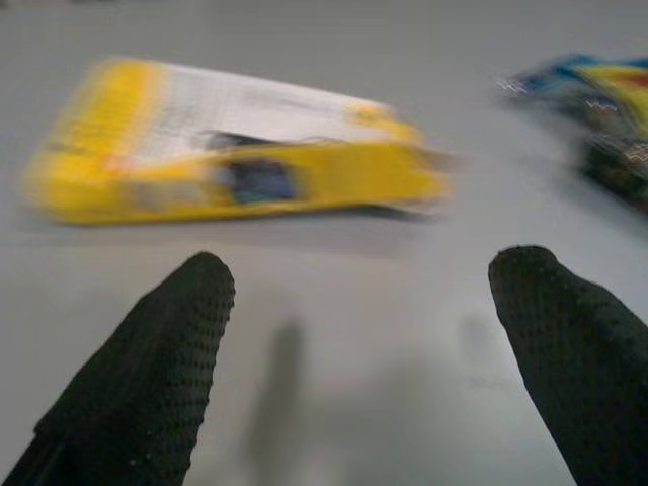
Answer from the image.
* **the yellow package located at (x=234, y=153) depth:** 203 millimetres
* **the surface at (x=325, y=409) to the yellow package located at (x=234, y=153) straight line:** 126 millimetres
* **distance between the surface at (x=135, y=192) and the surface at (x=281, y=471):** 148 millimetres
* **the surface at (x=281, y=471) range from camera:** 140 millimetres
* **the surface at (x=255, y=183) observed depth:** 211 millimetres
* **farther from viewpoint the surface at (x=115, y=189) vs the surface at (x=325, y=409):** the surface at (x=115, y=189)
* **deeper object, the surface at (x=192, y=139) vs the surface at (x=135, y=192):** the surface at (x=192, y=139)
